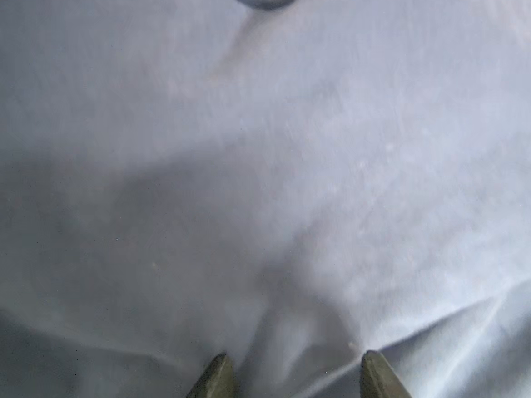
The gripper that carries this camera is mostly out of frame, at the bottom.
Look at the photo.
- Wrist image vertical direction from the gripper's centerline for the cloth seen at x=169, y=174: up
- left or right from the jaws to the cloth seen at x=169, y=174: left
